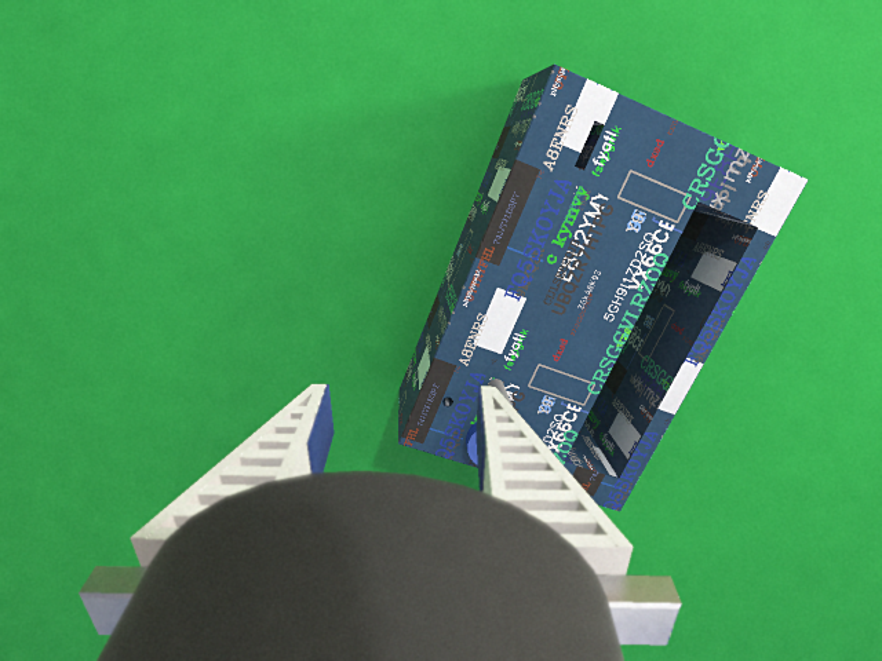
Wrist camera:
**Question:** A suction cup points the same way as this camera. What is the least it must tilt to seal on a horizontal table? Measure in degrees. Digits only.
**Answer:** 19

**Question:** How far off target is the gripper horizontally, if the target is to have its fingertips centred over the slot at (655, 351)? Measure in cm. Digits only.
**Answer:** 10.9

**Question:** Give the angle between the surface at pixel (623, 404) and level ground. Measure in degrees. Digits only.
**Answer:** 90

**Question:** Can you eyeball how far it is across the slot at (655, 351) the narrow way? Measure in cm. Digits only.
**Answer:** 2.9

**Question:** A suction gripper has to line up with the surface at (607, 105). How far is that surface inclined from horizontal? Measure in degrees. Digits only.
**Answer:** 0

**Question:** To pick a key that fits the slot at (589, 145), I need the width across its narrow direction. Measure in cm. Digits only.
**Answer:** 0.4

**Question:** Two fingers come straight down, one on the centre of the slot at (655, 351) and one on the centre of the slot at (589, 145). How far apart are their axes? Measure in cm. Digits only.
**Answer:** 9.1

